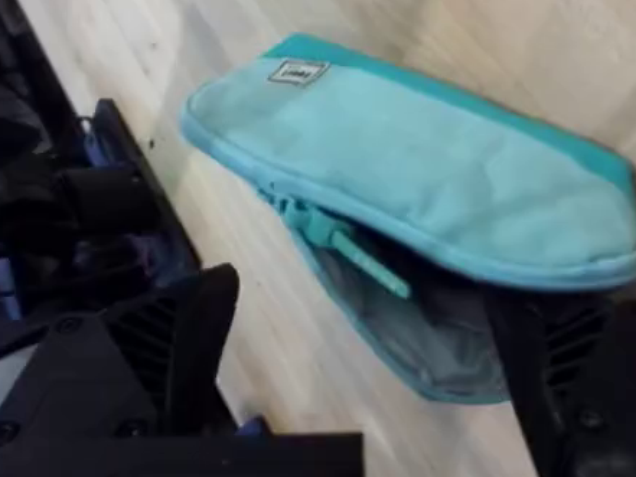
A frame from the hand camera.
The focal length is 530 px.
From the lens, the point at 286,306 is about 38 centimetres away.
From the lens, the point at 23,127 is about 24 centimetres away.
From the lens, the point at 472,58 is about 25 centimetres away.
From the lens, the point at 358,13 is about 29 centimetres away.
